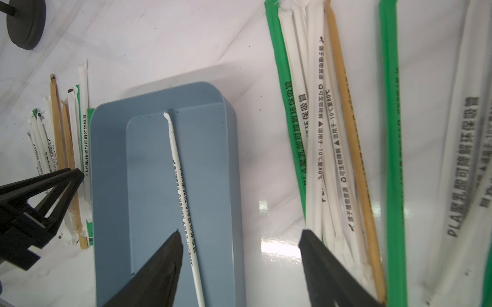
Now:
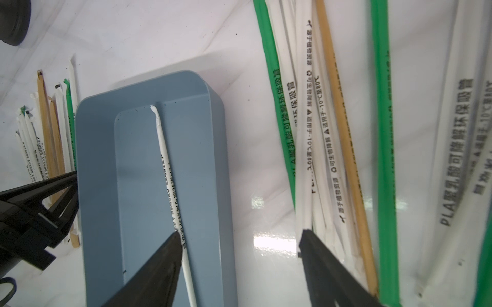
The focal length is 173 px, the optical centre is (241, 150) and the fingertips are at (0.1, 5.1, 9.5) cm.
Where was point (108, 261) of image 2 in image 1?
[118, 263]
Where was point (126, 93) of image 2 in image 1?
[140, 100]
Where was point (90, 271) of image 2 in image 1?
[100, 272]
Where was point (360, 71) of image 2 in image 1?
[369, 86]
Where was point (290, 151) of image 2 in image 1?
[301, 161]
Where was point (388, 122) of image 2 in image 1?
[397, 135]
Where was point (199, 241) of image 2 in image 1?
[209, 245]
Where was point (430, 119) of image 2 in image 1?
[437, 134]
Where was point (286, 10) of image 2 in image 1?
[298, 26]
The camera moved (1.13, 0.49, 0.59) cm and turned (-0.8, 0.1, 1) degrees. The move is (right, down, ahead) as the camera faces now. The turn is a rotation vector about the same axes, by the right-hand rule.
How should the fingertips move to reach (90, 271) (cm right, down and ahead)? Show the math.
Match in image 1: (100, 272)
Lens distortion: small
Corrected for the turn = (100, 272) rotated by (0.8, -0.1, -1) degrees = (103, 271)
Disparity in x = 103 - 90 = 13 px
Pixels from centre = 103 - 241 = -138 px
Depth = (focal length * move right - pixels from centre * move ahead) / disparity = (173 * 1.13 - (-138) * 0.59) / 13 = (195.49 - (-81.42)) / 13 = 276.91 / 13 = 21.3 cm
Right of the camera ≈ -18.7 cm
Down from the camera ≈ 14.0 cm
Offset = (right, down, depth) - fingertips = (-18.7, 14.0, 21.3) - (0.1, 5.1, 9.5) = (-18.8, 8.9, 11.8) cm
If I closed now, would that point be between the fingertips? no
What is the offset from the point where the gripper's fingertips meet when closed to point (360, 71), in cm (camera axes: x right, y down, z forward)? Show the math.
Match in image 1: (369, 86)
Lens distortion: small
Corrected for the turn = (369, 86) rotated by (0.8, -0.1, -1) degrees = (368, 81)
Disparity in y = 81 - 71 = 10 px
Pixels from centre = 81 - 150 = -69 px
Depth = (focal length * move down - pixels from centre * move ahead) / disparity = (173 * 0.49 - (-69) * 0.59) / 10 = (84.77 - (-40.71)) / 10 = 125.48 / 10 = 12.5 cm
Right of the camera ≈ 8.6 cm
Down from the camera ≈ -5.4 cm
Offset = (right, down, depth) - fingertips = (8.6, -5.4, 12.5) - (0.1, 5.1, 9.5) = (8.5, -10.5, 3.0) cm
If I closed now, would that point be between the fingertips? no
